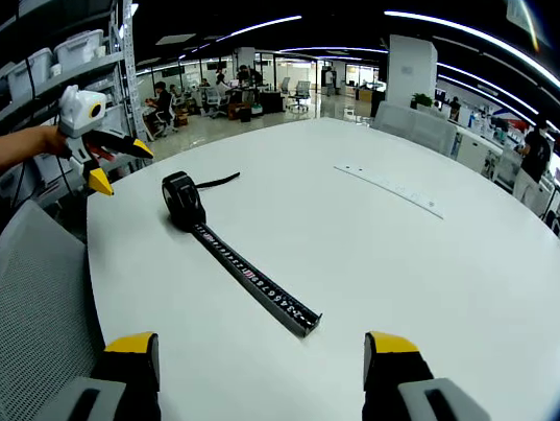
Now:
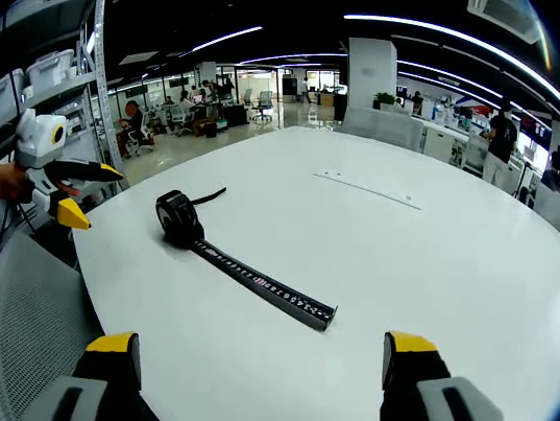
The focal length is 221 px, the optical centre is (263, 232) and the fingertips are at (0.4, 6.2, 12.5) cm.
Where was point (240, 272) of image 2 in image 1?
[232, 261]
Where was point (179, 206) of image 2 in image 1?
[182, 188]
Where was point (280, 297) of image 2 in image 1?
[264, 293]
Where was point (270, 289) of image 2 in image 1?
[257, 284]
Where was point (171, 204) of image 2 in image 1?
[174, 185]
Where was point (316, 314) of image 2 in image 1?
[298, 319]
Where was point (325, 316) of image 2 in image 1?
[307, 323]
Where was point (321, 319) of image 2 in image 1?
[302, 325]
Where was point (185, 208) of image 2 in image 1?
[186, 190]
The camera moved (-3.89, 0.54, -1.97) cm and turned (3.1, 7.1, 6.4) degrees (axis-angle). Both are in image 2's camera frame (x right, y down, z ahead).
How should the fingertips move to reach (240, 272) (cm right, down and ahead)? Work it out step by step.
Same point in image 1: (232, 261)
Lens distortion: small
Without the rotation = (232, 261) rotated by (-3.1, -7.1, -6.4) degrees = (207, 279)
Disparity in x = 207 − 240 = -33 px
Pixels from centre = 207 − 263 = -56 px
Depth = (focal length × move right − pixels from centre × move ahead) ÷ disparity = (221 × (-3.89) − (-56) × (-1.97)) ÷ (-33) = (-859.69 − 110.32) ÷ (-33) = -970.01 ÷ (-33) = 29.4 cm
Right of the camera = (x − centre x) × depth ÷ focal length = (240 − 263) × 29.4 ÷ 221 = -3.1 cm
Down from the camera = (y − centre y) × depth ÷ focal length = (272 − 232) × 29.4 ÷ 221 = 5.3 cm
Offset = (right, down, depth) − fingertips = (-3.1, 5.3, 29.4) − (0.4, 6.2, 12.5) = (-3.5, -0.9, 16.9) cm
If I closed now, would that point be between the fingertips? no
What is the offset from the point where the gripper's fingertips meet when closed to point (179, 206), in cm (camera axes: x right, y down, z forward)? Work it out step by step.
Same point in image 1: (182, 188)
Lens distortion: small
Without the rotation = (182, 188) rotated by (-3.1, -7.1, -6.4) degrees = (146, 209)
Disparity in x = 146 − 179 = -33 px
Pixels from centre = 146 − 263 = -117 px
Depth = (focal length × move right − pixels from centre × move ahead) ÷ disparity = (221 × (-3.89) − (-117) × (-1.97)) ÷ (-33) = (-859.69 − 230.49) ÷ (-33) = -1090.18 ÷ (-33) = 33.0 cm
Right of the camera ≈ -13.2 cm
Down from the camera ≈ -4.1 cm
Offset = (right, down, depth) − fingertips = (-13.2, -4.1, 33.0) − (0.4, 6.2, 12.5) = (-13.6, -10.3, 20.5) cm
If I closed now, would that point be between the fingertips? no
